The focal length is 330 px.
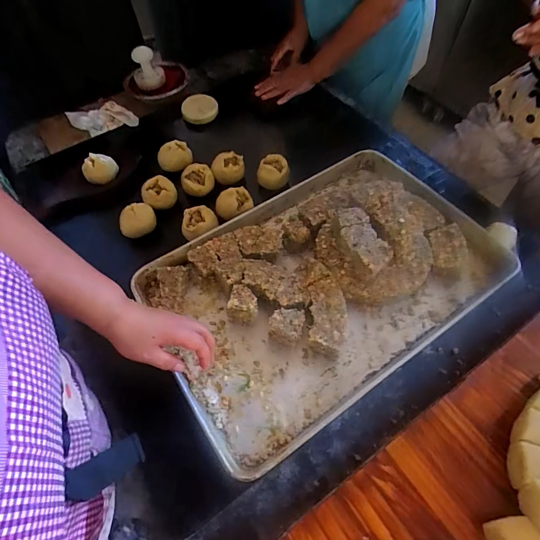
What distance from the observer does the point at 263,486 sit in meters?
0.49

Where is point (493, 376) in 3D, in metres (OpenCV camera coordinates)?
(0.339, 0.161, 0.508)

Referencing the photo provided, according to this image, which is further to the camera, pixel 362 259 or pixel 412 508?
pixel 362 259

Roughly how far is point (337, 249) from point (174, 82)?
769 mm

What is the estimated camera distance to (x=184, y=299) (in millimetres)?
625

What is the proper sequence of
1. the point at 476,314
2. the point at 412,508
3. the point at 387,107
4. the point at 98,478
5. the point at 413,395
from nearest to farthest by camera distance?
the point at 98,478, the point at 412,508, the point at 413,395, the point at 476,314, the point at 387,107

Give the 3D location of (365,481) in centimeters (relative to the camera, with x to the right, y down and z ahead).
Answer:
(12.6, 28.0, 44.4)

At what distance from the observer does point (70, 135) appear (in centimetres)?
100.1

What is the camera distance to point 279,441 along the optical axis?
49.9 centimetres

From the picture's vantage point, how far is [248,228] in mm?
649

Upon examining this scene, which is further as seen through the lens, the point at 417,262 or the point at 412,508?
the point at 417,262

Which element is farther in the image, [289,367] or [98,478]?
[289,367]

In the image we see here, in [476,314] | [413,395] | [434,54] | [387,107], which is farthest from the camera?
[434,54]

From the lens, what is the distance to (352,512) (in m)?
0.42

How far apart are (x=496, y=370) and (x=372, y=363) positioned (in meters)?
0.18

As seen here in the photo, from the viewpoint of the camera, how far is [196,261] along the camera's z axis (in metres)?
0.62

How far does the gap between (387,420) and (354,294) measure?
20.8 cm

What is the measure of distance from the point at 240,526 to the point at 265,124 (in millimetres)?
1029

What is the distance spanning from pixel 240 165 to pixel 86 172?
0.36m

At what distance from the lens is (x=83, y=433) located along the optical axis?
328 millimetres

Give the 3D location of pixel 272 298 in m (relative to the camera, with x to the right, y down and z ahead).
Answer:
(0.004, 0.049, 0.584)

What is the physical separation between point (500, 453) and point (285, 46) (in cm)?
108.3

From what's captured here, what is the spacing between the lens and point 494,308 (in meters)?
0.62
